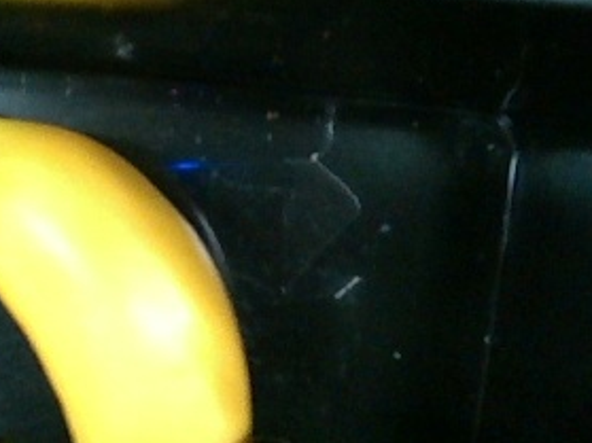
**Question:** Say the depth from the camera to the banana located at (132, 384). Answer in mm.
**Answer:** 146 millimetres

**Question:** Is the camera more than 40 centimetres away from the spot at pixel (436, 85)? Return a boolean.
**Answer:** False

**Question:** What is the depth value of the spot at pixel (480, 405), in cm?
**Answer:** 19.8 centimetres

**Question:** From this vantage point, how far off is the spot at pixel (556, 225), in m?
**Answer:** 0.175 metres

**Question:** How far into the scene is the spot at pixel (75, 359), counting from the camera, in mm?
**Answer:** 147 millimetres

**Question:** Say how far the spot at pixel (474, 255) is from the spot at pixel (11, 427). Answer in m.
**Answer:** 0.114 metres

